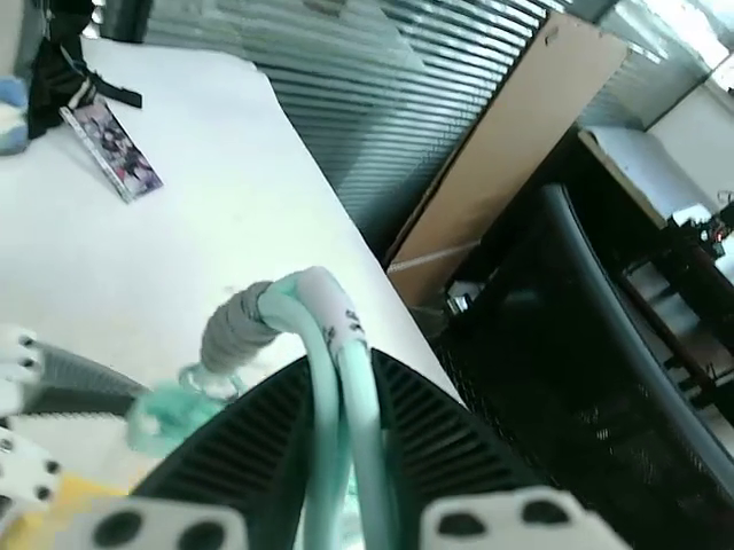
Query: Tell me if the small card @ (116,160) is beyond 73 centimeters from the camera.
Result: No.
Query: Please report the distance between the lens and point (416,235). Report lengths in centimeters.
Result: Around 127.6 centimeters.
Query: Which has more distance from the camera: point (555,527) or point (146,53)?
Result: I'd go with point (146,53).
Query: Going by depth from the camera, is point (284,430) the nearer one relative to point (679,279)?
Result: Yes.
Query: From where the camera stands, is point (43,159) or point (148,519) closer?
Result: Point (148,519).
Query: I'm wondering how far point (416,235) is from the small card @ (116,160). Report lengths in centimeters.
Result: About 84.6 centimeters, straight-line.
